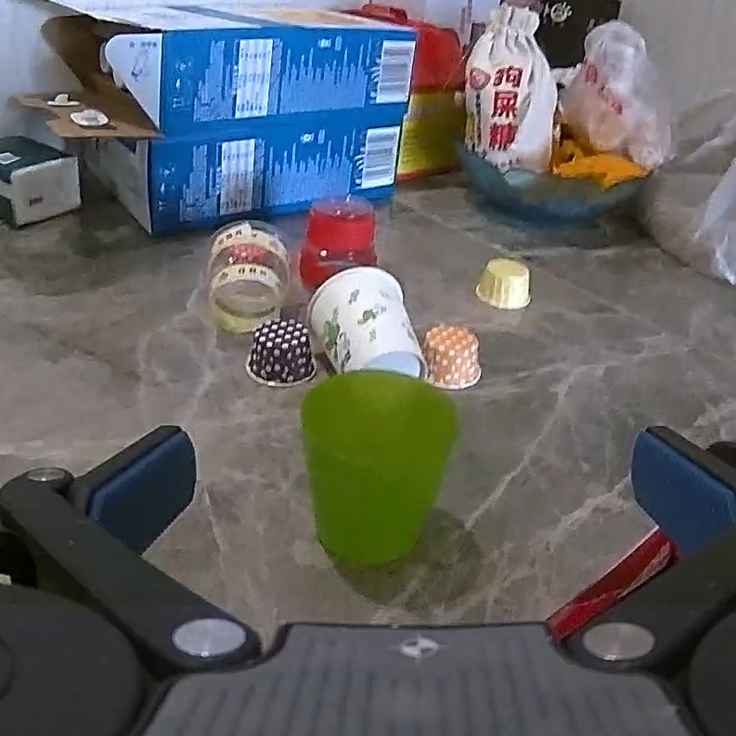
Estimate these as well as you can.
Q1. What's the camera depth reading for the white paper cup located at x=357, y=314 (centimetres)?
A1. 45.1

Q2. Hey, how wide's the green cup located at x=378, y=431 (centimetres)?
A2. 6.4

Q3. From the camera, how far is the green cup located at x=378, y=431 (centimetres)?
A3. 33.4

